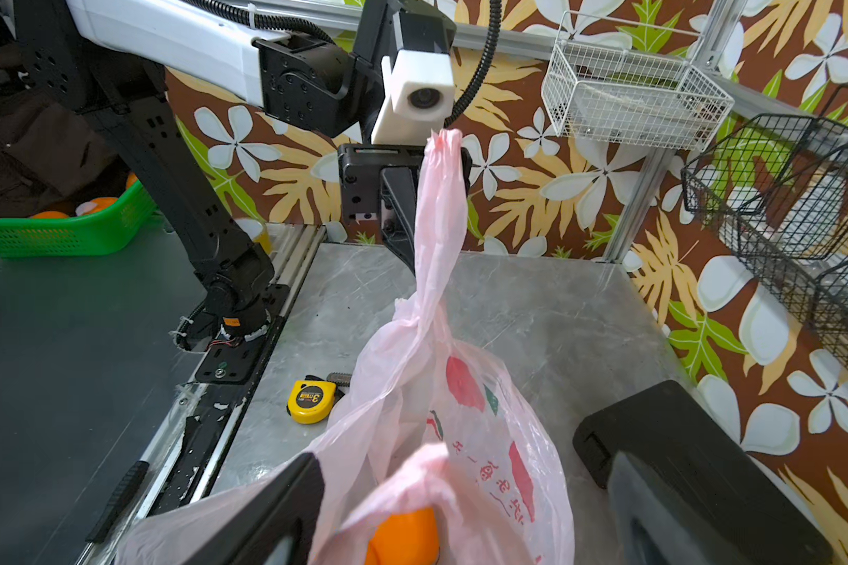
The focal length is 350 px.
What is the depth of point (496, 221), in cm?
84.8
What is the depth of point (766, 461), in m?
0.50
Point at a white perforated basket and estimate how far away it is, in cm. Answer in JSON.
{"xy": [613, 78], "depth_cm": 64.4}
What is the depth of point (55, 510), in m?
0.38
